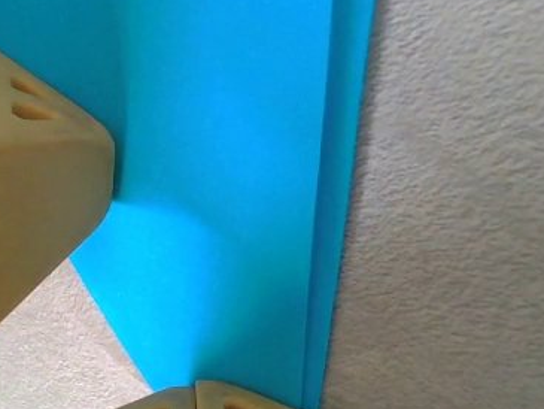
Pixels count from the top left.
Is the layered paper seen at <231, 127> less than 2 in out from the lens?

No

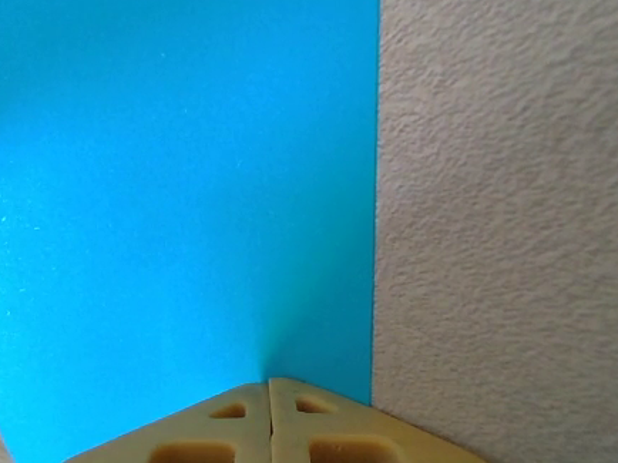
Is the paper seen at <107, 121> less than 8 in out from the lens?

Yes

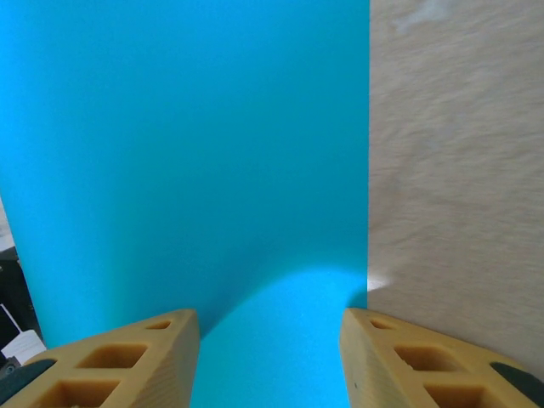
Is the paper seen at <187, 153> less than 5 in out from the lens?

Yes

